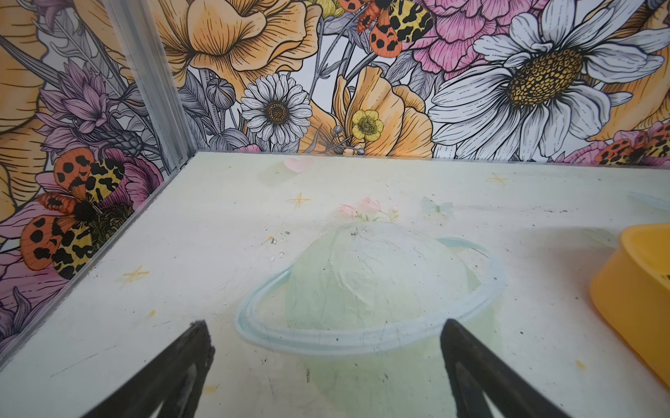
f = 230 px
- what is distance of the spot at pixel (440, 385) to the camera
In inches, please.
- 7.0 inches
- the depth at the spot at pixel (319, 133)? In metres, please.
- 0.455 metres
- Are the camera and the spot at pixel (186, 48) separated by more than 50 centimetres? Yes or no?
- No
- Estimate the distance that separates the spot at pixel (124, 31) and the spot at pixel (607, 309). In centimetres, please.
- 63.8 centimetres
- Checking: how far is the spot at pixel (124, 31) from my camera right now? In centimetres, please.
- 33.1 centimetres
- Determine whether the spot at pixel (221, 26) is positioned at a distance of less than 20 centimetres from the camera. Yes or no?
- No
